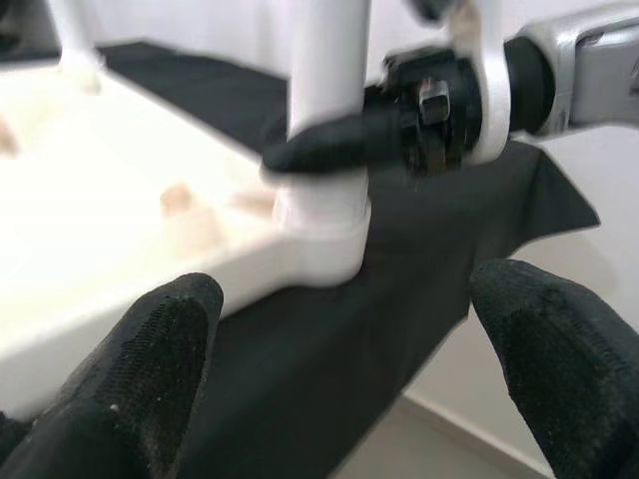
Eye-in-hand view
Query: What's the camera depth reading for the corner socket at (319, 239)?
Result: 0.26 m
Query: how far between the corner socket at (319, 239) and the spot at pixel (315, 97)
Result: 0.09 m
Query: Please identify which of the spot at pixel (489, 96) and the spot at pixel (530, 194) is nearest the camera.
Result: the spot at pixel (489, 96)
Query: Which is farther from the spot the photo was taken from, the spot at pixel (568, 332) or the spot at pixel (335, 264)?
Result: the spot at pixel (335, 264)
